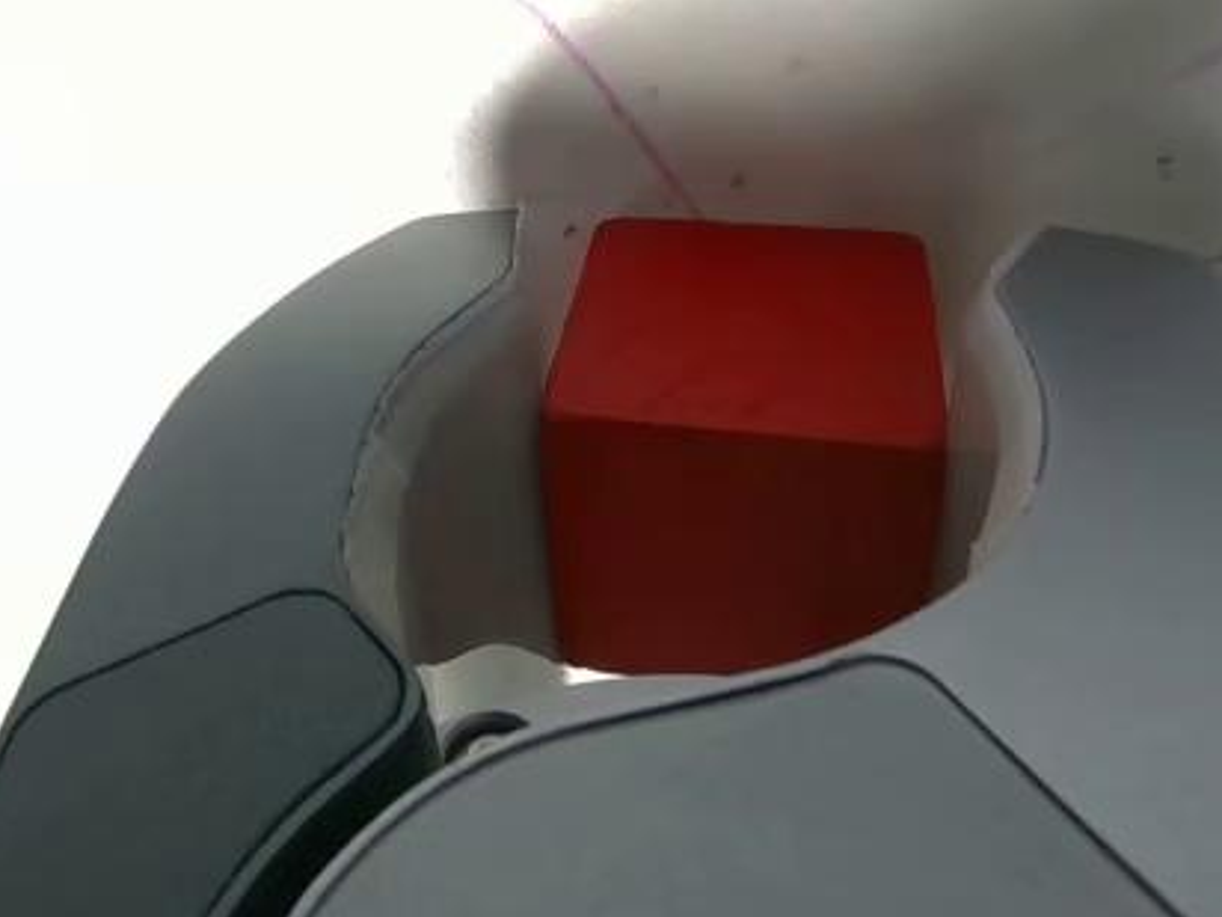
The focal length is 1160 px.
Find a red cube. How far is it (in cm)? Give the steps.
Location: (748, 416)
Opposite edges: (544, 446), (944, 446)
Apparent size = 944 - 544 = 400 px
Real size ≈ 3.7 cm
Distance = focal length · real size / apparent size = 1160 · 3.7 / 400 = 10.7 cm
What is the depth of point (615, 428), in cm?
11.0
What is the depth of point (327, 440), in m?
0.089
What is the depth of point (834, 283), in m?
0.126
